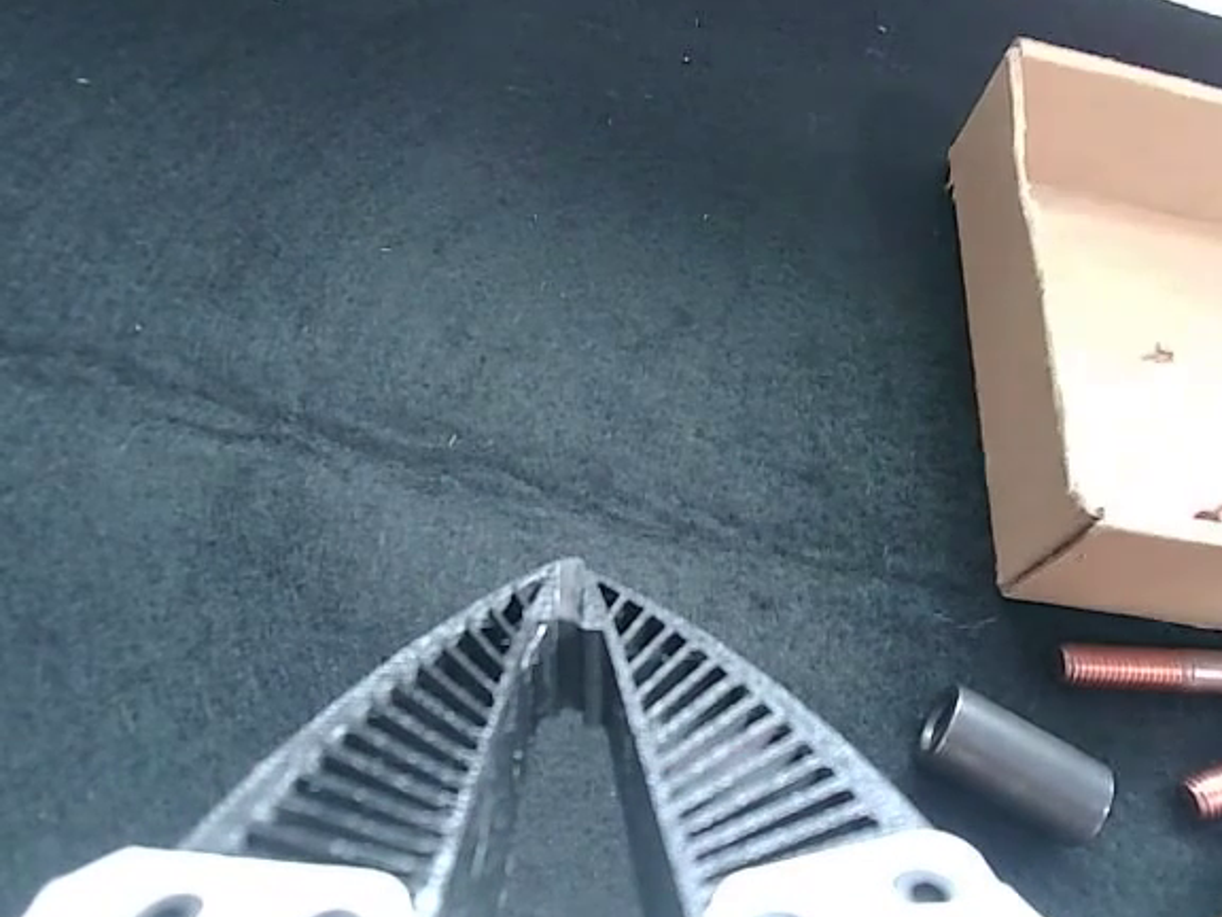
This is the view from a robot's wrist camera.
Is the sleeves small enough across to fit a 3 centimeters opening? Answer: yes
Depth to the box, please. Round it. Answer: Estimated at 25 centimeters.
